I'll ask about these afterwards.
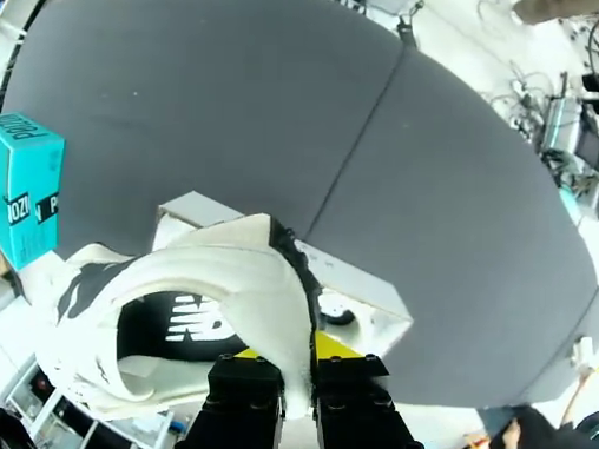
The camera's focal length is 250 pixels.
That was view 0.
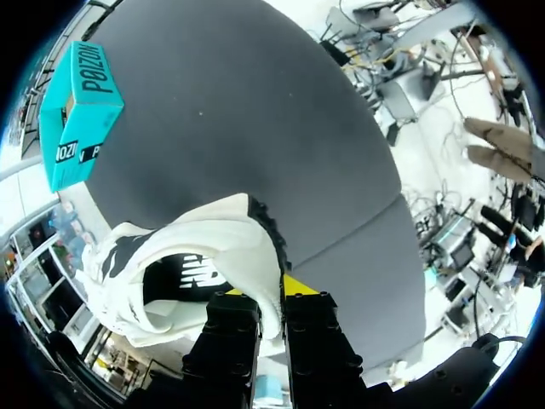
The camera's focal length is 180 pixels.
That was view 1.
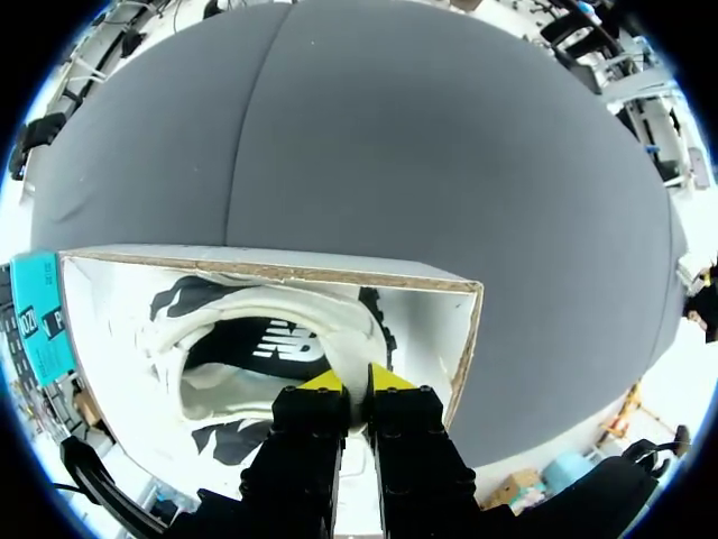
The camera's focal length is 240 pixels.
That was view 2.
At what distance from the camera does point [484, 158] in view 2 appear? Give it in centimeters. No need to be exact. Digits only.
19
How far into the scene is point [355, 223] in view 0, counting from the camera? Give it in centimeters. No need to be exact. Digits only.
38
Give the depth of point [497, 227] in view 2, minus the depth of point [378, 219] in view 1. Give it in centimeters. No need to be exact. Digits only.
-15
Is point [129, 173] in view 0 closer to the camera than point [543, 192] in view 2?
No
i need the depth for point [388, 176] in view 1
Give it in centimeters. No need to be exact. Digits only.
31
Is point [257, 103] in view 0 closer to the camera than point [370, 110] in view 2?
No
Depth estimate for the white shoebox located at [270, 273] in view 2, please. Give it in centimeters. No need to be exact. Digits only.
10
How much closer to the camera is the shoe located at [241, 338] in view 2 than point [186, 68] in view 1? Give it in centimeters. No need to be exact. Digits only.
11
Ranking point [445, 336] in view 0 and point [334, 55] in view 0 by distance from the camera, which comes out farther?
point [445, 336] in view 0
